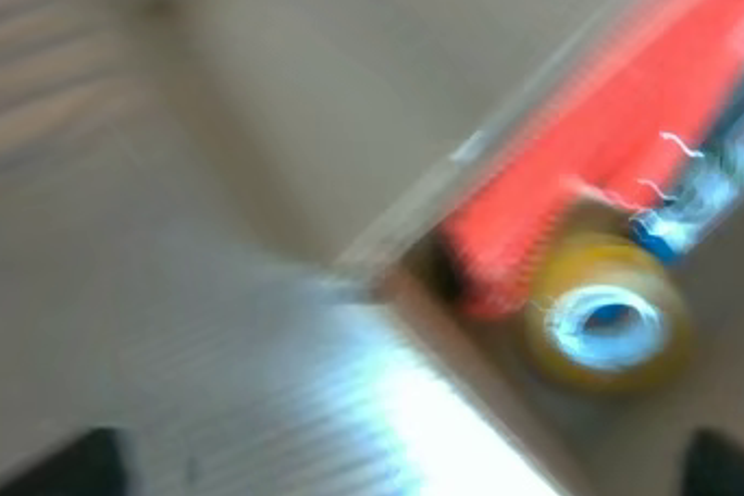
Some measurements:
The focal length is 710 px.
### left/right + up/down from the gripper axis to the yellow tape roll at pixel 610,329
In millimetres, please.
Move the gripper 85 mm to the right and 87 mm down.

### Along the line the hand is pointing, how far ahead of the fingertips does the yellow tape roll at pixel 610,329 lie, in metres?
0.157 m or so.

